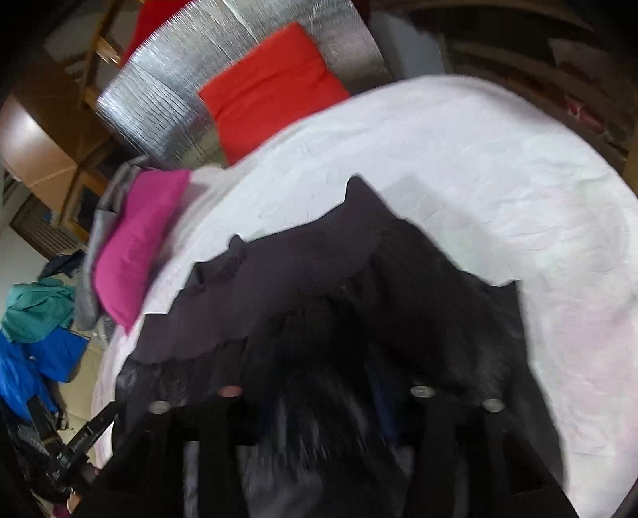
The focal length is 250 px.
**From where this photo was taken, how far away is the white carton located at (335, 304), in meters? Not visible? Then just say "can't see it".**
can't see it

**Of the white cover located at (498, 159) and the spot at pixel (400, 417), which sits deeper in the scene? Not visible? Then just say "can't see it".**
The white cover located at (498, 159) is the farther one.

